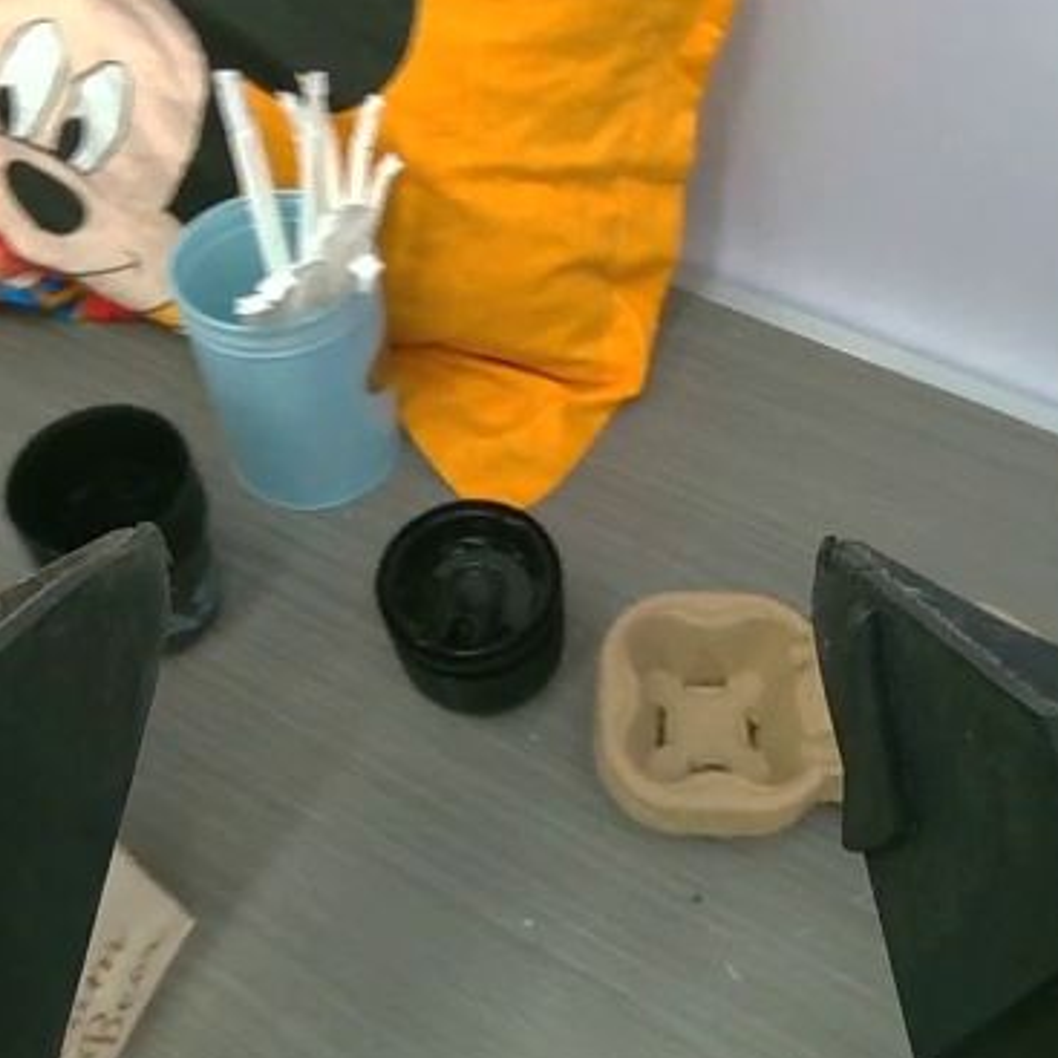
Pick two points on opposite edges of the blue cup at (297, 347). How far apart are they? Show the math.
True span ≈ 10.0 cm
Opposite edges: (206, 380), (385, 316)
Apparent span = √((385 − 206)² + (380 − 316)²) = 190 px
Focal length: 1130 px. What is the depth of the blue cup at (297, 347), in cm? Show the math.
Depth = focal length × true span / apparent span = 1130 × 10.0 / 190 = 59.5 cm
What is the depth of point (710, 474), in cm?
67.7
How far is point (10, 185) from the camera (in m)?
0.702
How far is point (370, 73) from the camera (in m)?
0.596
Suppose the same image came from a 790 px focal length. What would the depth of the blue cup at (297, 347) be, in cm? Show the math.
Depth = focal length × true span / apparent span = 790 × 10.0 / 190 = 41.6 cm
